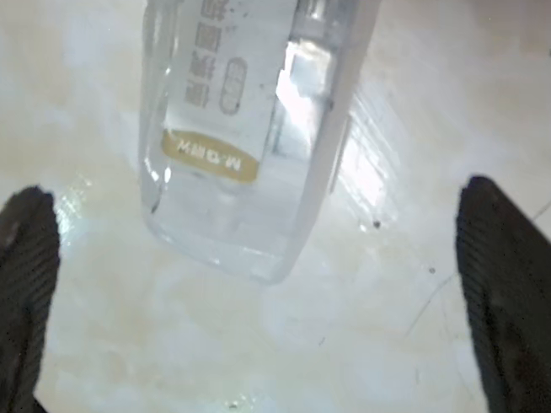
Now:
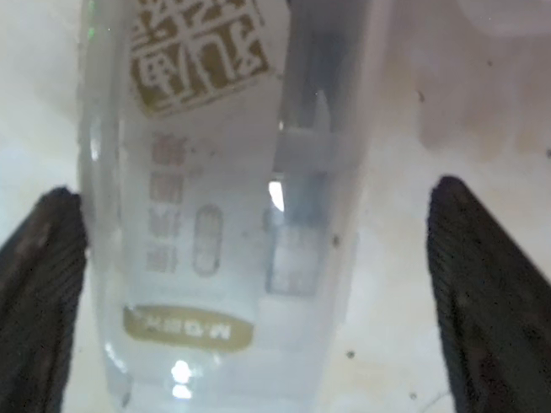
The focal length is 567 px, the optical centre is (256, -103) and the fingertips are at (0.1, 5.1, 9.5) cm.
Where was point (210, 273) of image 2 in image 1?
[231, 112]
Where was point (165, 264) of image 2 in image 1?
[199, 99]
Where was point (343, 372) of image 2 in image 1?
[369, 240]
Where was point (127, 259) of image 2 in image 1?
[171, 91]
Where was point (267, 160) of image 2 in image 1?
[286, 28]
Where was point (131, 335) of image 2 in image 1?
[165, 153]
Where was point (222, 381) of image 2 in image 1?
[229, 206]
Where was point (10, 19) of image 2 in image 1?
out of view
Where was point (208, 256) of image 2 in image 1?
[232, 99]
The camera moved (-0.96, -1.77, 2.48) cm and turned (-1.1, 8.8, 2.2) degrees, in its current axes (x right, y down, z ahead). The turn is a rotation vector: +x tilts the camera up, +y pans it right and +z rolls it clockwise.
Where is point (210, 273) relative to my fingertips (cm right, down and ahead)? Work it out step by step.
Match in image 1: (231, 112)
Lens distortion: small
Corrected for the turn = (231, 112) rotated by (1.1, -8.8, -2.2) degrees = (151, 106)
Shift in y = 106 - 273 = -167 px
Pixels from centre = 106 - (-103) = 209 px
Depth = (focal length * move down - pixels from centre * move ahead) / shift = (567 * (-1.77) - 209 * 2.48) / (-167) = (-1003.59 - 518.32) / (-167) = -1521.91 / (-167) = 9.1 cm
Right of the camera: about -0.7 cm
Down from the camera: about 5.6 cm
From the fingertips = (right, down, depth) - fingertips = (-0.7, 5.6, 9.1) - (0.1, 5.1, 9.5) = (-0.8, 0.5, -0.4) cm
If I closed now, would that point be between the fingertips? yes
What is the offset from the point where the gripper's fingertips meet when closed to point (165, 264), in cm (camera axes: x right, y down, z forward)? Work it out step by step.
Match in image 1: (199, 99)
Lens distortion: small
Corrected for the turn = (199, 99) rotated by (1.1, -8.8, -2.2) degrees = (118, 96)
Shift in y = 96 - 264 = -168 px
Pixels from centre = 96 - (-103) = 199 px
Depth = (focal length * move down - pixels from centre * move ahead) / shift = (567 * (-1.77) - 199 * 2.48) / (-168) = (-1003.59 - 493.52) / (-168) = -1497.11 / (-168) = 8.9 cm
Right of the camera: about -1.4 cm
Down from the camera: about 5.4 cm
From the fingertips = (right, down, depth) - fingertips = (-1.4, 5.4, 8.9) - (0.1, 5.1, 9.5) = (-1.5, 0.3, -0.6) cm
If I closed now, would that point be between the fingertips? yes
